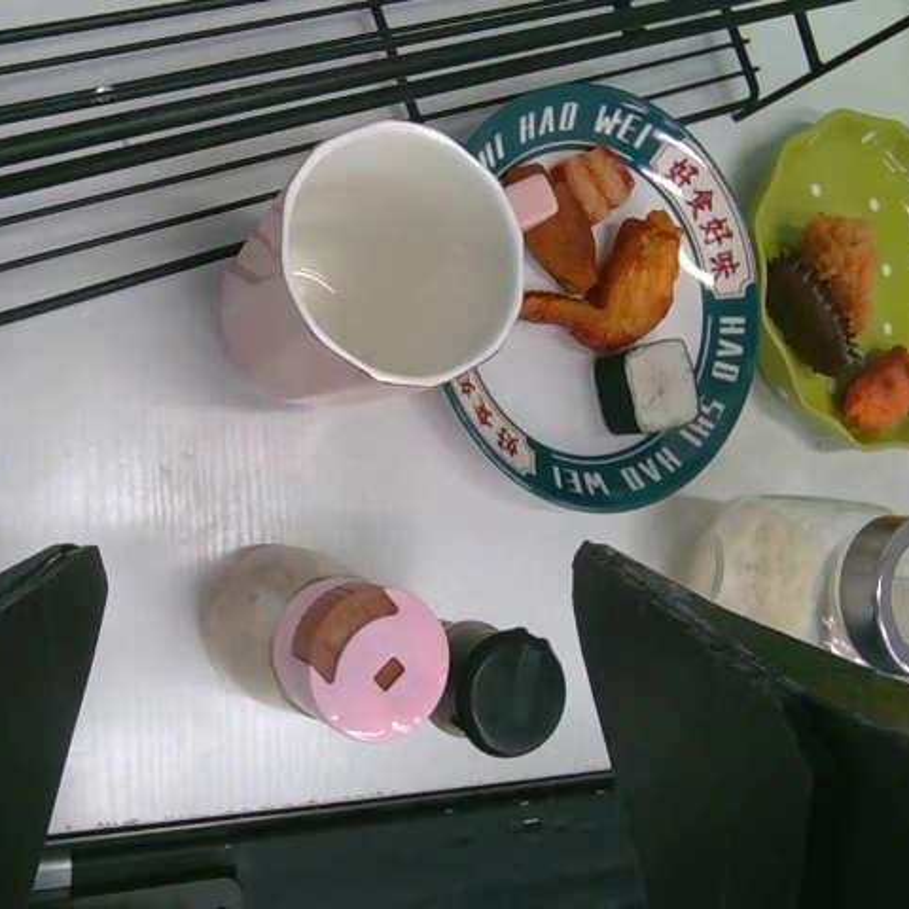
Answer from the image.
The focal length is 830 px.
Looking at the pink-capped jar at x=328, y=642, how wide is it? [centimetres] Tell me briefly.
To grasp the pink-capped jar at x=328, y=642, the gripper must open about 4.7cm.
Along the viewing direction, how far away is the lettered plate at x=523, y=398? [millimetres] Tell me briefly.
From the viewpoint of this photo, the lettered plate at x=523, y=398 is 389mm away.
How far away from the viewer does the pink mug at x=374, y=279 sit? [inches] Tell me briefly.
Along the camera's viewing axis, the pink mug at x=374, y=279 is 12.7in out.
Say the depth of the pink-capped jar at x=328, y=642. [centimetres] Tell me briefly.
In this image, the depth of the pink-capped jar at x=328, y=642 is roughly 24.3cm.
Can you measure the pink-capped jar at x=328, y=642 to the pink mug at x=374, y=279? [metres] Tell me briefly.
Straight-line distance, the pink-capped jar at x=328, y=642 to the pink mug at x=374, y=279: 0.148m.
